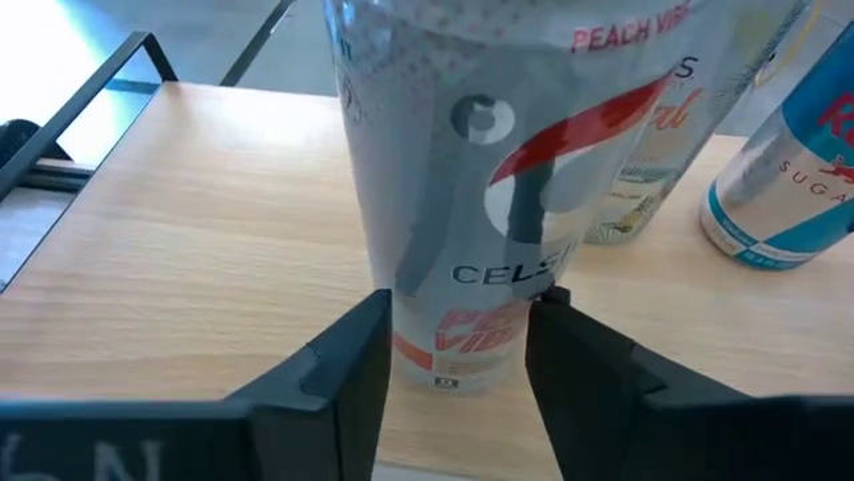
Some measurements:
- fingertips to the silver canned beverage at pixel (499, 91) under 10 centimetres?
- yes
